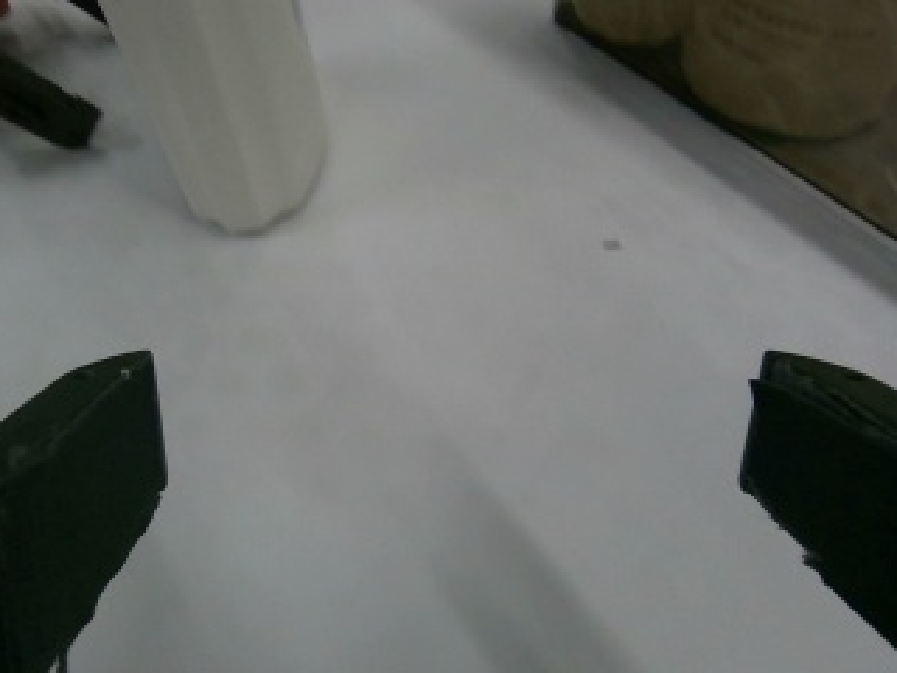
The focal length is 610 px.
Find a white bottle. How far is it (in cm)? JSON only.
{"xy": [214, 51], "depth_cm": 17.2}
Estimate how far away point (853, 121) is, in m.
0.192
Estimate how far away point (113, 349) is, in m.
0.200
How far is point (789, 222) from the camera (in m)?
0.210
